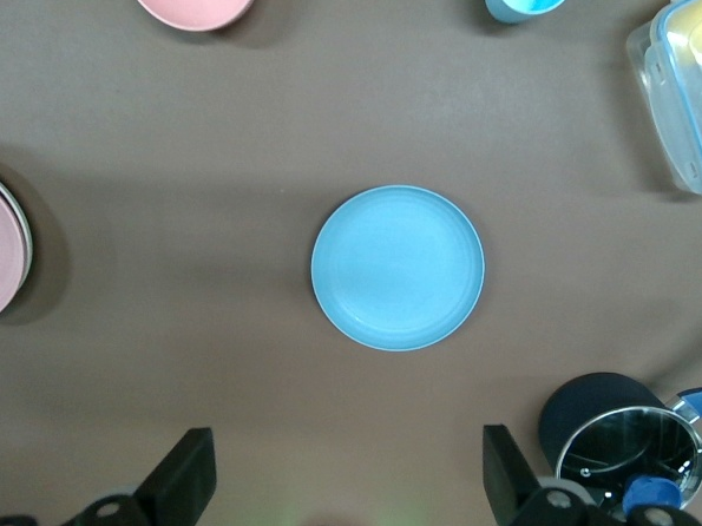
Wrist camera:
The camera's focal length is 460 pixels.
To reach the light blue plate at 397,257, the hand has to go right.
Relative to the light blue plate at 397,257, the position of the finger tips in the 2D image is lower.
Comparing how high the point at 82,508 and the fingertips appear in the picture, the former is lower.
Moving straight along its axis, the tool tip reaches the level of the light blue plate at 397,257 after 38.3 centimeters.
